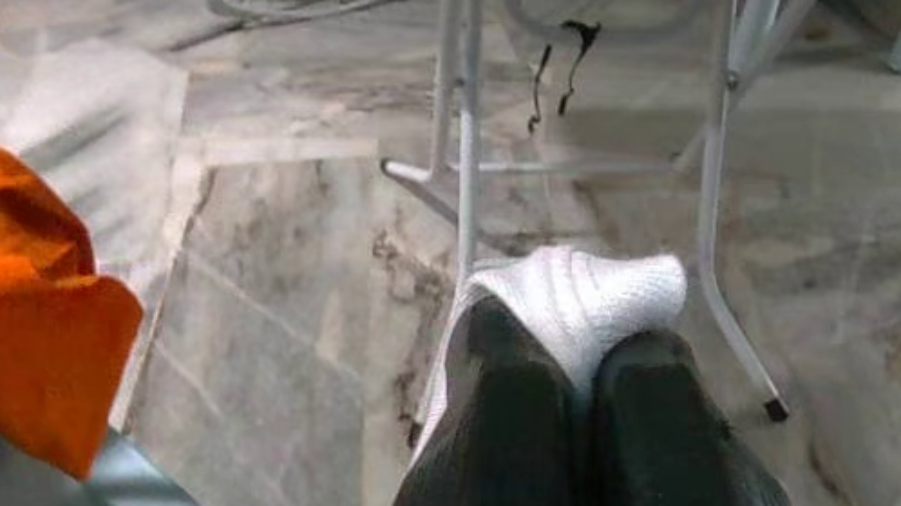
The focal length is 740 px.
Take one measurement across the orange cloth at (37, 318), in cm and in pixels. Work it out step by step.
Actual size ≈ 14.1 cm
Opposite edges: (37, 179), (37, 456)
Size in the image = 456 - 179 = 277 px
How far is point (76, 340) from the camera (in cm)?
35.2
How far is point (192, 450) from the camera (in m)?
0.920
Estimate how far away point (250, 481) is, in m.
0.900
